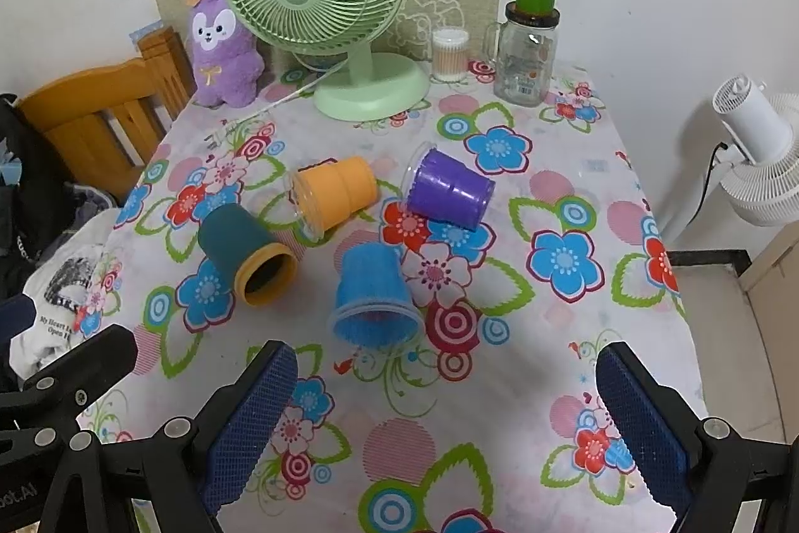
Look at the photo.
Which horizontal direction does the blue cup at x=366, y=303 take toward the purple plush toy in this image, right or left? left
Is the blue cup at x=366, y=303 too wide to go between the gripper's fingers at their full opening of 130 mm? Yes or no? No.
Quick one: is the blue cup at x=366, y=303 closer to the lens than the purple plush toy, or farther? closer
To place the purple plush toy at the orange cup at x=330, y=191, would a person move it down or up in the picture? down
